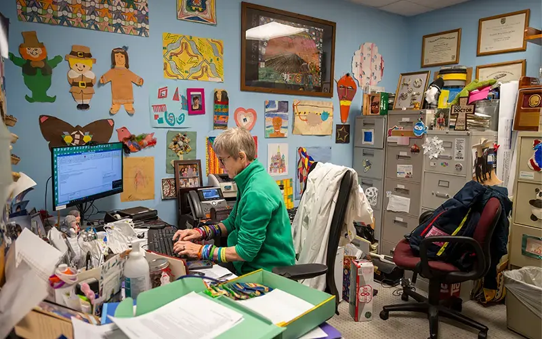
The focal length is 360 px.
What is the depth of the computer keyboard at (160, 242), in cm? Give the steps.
Opposite edges: (168, 225), (168, 255)
Actual span across the line of sight ≈ 14.8 cm
Apparent span = 255 − 225 = 30 px
Depth = focal length × actual span ÷ apparent span = 360 × 14.8 ÷ 30 = 177.6 cm
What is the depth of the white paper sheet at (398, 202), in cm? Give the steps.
Opposite edges: (388, 202), (410, 206)
Actual span across the line of sight ≈ 21.1 cm
Apparent span = √((410 − 388)² + (206 − 202)²) = 22 px
Depth = focal length × actual span ÷ apparent span = 360 × 21.1 ÷ 22 = 345.3 cm
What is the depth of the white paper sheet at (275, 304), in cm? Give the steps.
Opposite edges: (236, 301), (314, 306)
Actual span across the line of sight ≈ 23.1 cm
Apparent span = √((314 − 236)² + (306 − 301)²) = 78 px
Depth = focal length × actual span ÷ apparent span = 360 × 23.1 ÷ 78 = 106.6 cm
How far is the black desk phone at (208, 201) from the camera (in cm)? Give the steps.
Opposite edges: (189, 207), (223, 197)
Actual span across the line of sight ≈ 23.6 cm
Apparent span = √((223 − 189)² + (207 − 197)²) = 35 px
Depth = focal length × actual span ÷ apparent span = 360 × 23.6 ÷ 35 = 242.7 cm
